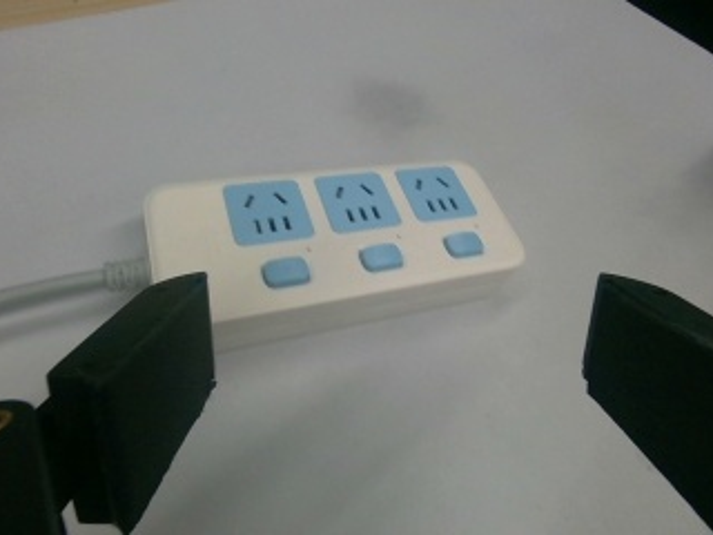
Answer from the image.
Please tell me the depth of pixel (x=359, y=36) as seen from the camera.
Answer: About 36.7 cm.
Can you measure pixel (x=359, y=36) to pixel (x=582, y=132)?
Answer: About 18.2 cm.
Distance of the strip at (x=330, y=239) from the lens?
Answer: About 21.2 cm.
